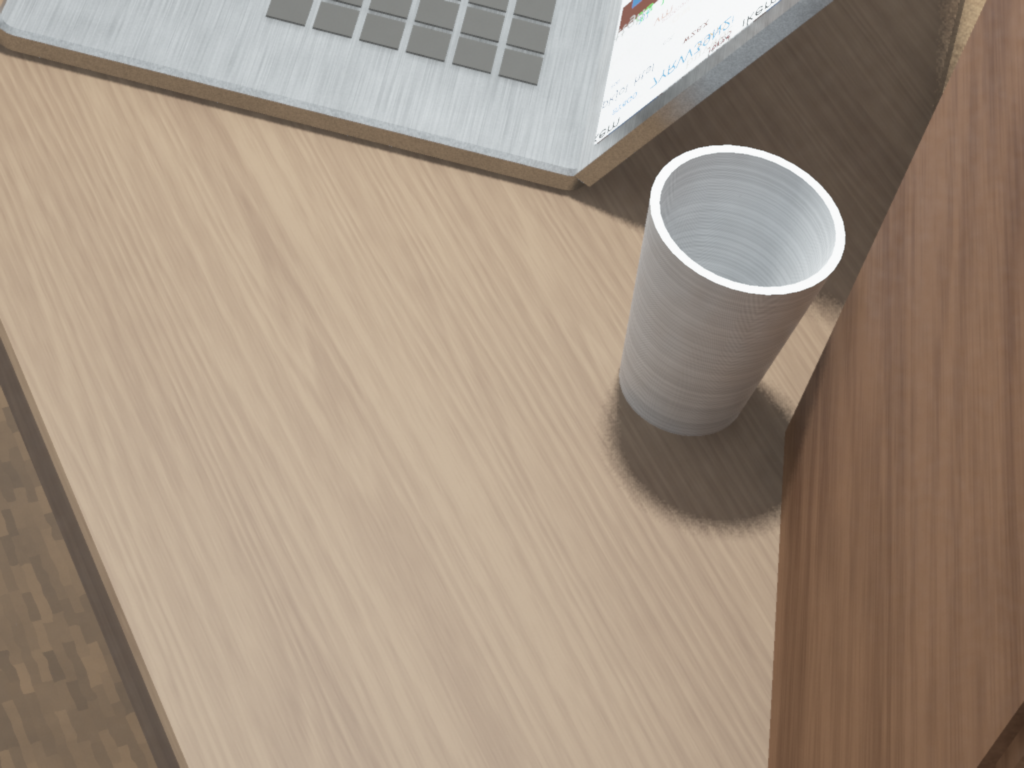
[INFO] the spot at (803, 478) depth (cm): 77.5
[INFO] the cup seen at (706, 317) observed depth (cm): 75.4
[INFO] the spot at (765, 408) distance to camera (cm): 83.0
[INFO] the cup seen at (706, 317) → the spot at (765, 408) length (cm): 8.6
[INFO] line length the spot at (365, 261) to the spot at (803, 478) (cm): 18.4
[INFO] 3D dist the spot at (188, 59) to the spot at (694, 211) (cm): 21.3
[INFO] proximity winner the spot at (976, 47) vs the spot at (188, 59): spot at (976, 47)
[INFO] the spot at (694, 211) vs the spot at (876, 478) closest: spot at (876, 478)
